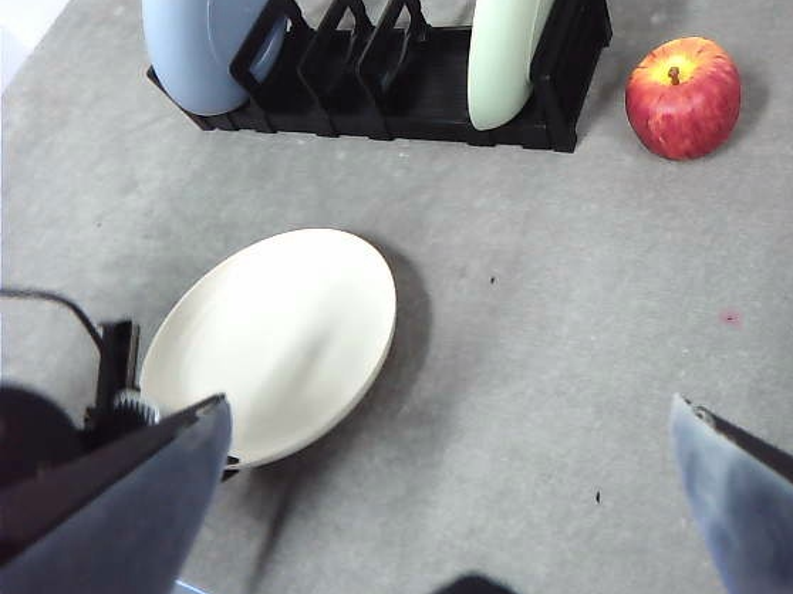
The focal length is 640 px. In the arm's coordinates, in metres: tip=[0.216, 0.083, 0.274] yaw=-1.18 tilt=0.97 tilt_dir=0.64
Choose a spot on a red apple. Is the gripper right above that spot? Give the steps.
Red apple: at (684, 98)
Where the gripper would land: (619, 582)
Gap right in the image ≈ 0.078 m
Gap up in the image ≈ 0.263 m
Image right, in the arm's axes = (cos(yaw), sin(yaw)) = (cos(-1.18), sin(-1.18)) = (0.381, -0.925)
Image up, in the arm's axes = (-sin(yaw), cos(yaw)) = (0.925, 0.381)
Move = gap right × image right + gap up × image up = 0.078 × (0.381, -0.925) + 0.263 × (0.925, 0.381) = (0.273, 0.028) m
Goal = tip + move = (0.216, 0.083) + (0.273, 0.028) = (0.489, 0.111) m
Distance to move = √(0.273² + 0.028²) = 0.274 m
Lined up (within 0.02 m)? 0.274 ≥ 0.02, so no
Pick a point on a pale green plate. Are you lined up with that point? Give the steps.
Pale green plate: at (503, 34)
Where the gripper would land: (619, 582)
Gap right in the image ≈ -0.018 m
Gap up in the image ≈ 0.274 m
Image right, in the arm's axes = (cos(yaw), sin(yaw)) = (cos(-1.18), sin(-1.18)) = (0.381, -0.925)
Image up, in the arm's axes = (-sin(yaw), cos(yaw)) = (0.925, 0.381)
Move = gap right × image right + gap up × image up = -0.018 × (0.381, -0.925) + 0.274 × (0.925, 0.381) = (0.247, 0.121) m
Goal = tip + move = (0.216, 0.083) + (0.247, 0.121) = (0.463, 0.204) m
Distance to move = √(0.247² + 0.121²) = 0.275 m
Lined up (within 0.02 m)? 0.275 ≥ 0.02, so no
